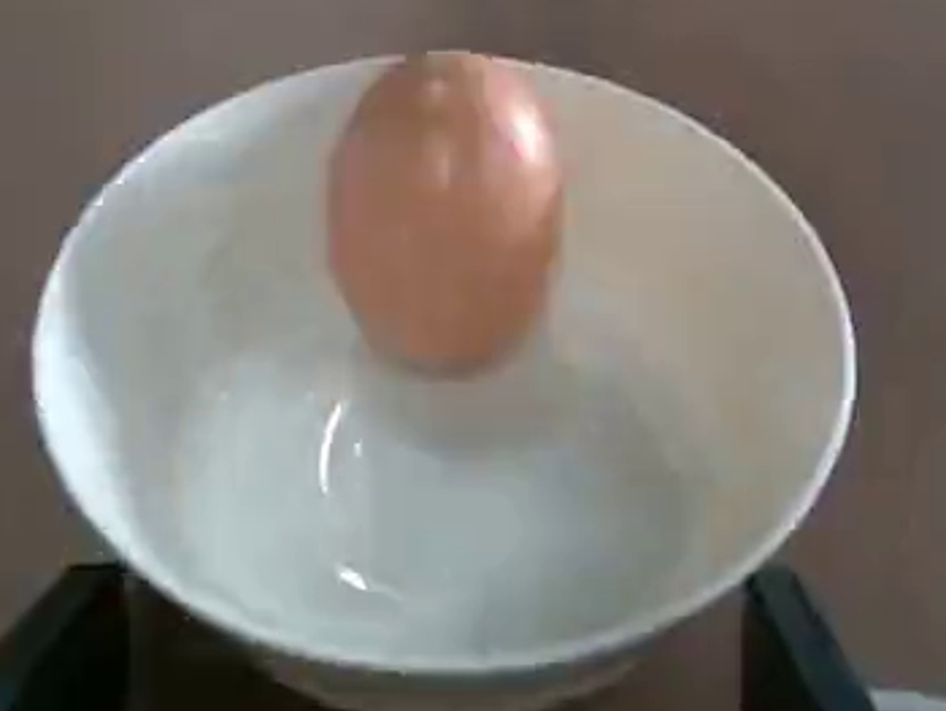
Input: In the image from the wrist camera, what shift lines the gripper up on the bowl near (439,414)? Report lengths in millimeters.
Output: About 3 mm to the left and 14 mm up.
Input: Do you know how far the fingertips are from the tan egg? Report lengths in millimeters.
Output: About 60 mm from the tan egg.
Input: Looking down the gripper's axis, how far ahead of the tips is the bowl? Report lengths in millimeters.
Output: 38 mm ahead.
